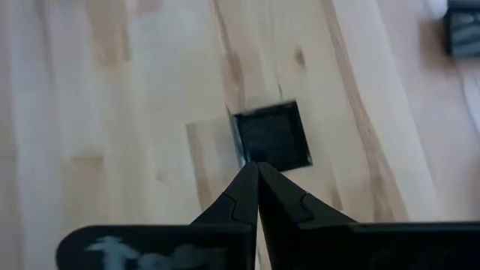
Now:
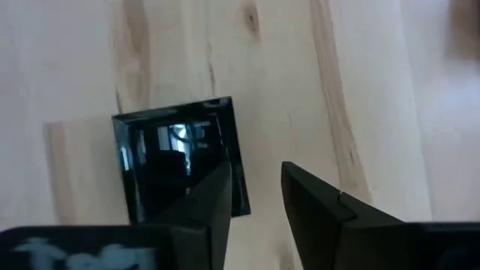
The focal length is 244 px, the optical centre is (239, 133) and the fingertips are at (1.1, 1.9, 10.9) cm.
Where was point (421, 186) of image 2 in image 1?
[417, 146]
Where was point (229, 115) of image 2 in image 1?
[295, 110]
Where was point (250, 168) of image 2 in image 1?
[309, 139]
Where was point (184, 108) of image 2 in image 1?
[267, 109]
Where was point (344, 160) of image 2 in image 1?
[365, 133]
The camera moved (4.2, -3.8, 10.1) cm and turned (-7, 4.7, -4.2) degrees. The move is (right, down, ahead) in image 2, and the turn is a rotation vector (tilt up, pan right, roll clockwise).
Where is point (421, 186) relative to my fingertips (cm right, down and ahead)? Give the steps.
Match in image 1: (417, 146)
Lens distortion: small
Corrected for the turn = (417, 146) rotated by (7, -4.7, 4.2) degrees = (387, 128)
Shift in y = 128 - 186 = -58 px
Pixels from centre = 128 - 133 = -5 px
Depth = (focal length * move down - pixels from centre * move ahead) / shift = (244 * (-3.8) - (-5) * 10.1) / (-58) = (-927.2 - (-50.5)) / (-58) = -876.7 / (-58) = 15.1 cm
Right of the camera = (x - centre x) * depth / focal length = (421 - 239) * 15.1 / 244 = 11.3 cm
Down from the camera = (y - centre y) * depth / focal length = (186 - 133) * 15.1 / 244 = 3.3 cm
Offset = (right, down, depth) - fingertips = (11.3, 3.3, 15.1) - (1.1, 1.9, 10.9) = (10.2, 1.4, 4.2) cm
Would closing now pinch that exact spot? no
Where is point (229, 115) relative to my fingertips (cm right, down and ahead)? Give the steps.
Match in image 1: (295, 110)
Lens distortion: small
Corrected for the turn = (295, 110) rotated by (7, -4.7, 4.2) degrees = (278, 84)
Shift in x = 278 - 229 = 49 px
Pixels from centre = 278 - 239 = 39 px
Depth = (focal length * move right - pixels from centre * move ahead) / shift = (244 * 4.2 - 39 * 10.1) / 49 = (1024.8 - 393.9) / 49 = 630.9 / 49 = 12.9 cm
Right of the camera = (x - centre x) * depth / focal length = (229 - 239) * 12.9 / 244 = -0.5 cm
Down from the camera = (y - centre y) * depth / focal length = (115 - 133) * 12.9 / 244 = -1.0 cm
Offset = (right, down, depth) - fingertips = (-0.5, -1.0, 12.9) - (1.1, 1.9, 10.9) = (-1.6, -2.9, 2.0) cm
Would closing now pinch that exact spot? no
